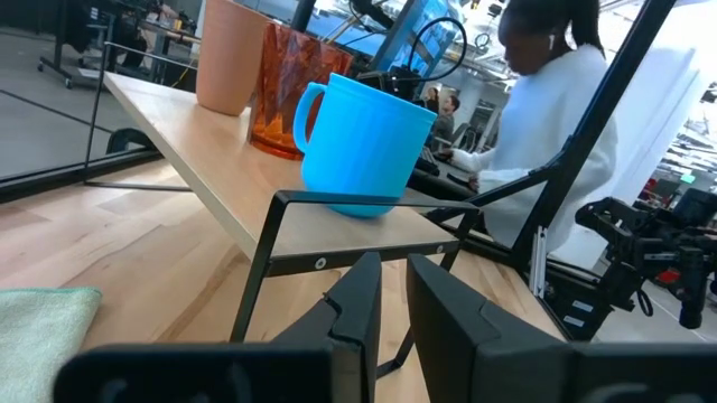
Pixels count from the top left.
1. How far is the point at (271, 300) from where the picture was taken?
15.6 inches
2. how far is the point at (66, 296) from the point at (35, 189) in real life
9.2 inches
3. How distant is the point at (699, 49) from the point at (569, 374)?
188.5 inches
4. I need the actual distance from the point at (271, 300) to the point at (131, 215), not the on-screen one.
8.7 inches
5. For this image, is the point at (690, 84) less than 60 inches away from the camera? Write 1 for yes and 0 for no.
0
6. the point at (699, 49) vs the point at (569, 374), which is further away
the point at (699, 49)
